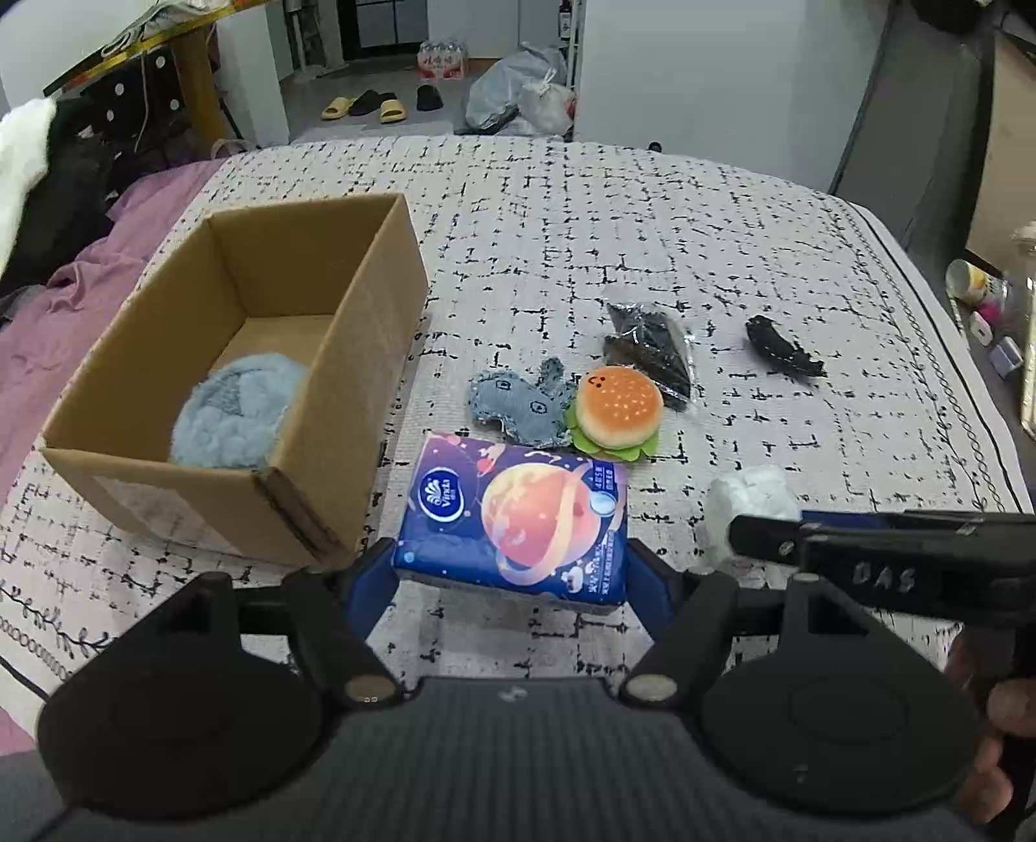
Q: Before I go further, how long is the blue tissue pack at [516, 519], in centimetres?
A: 6.7
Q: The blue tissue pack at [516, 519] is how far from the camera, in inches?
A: 5.6
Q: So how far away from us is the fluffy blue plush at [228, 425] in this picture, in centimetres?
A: 18.2
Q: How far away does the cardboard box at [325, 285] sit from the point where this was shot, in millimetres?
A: 304
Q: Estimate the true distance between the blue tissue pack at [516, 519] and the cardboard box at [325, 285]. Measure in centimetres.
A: 24.4
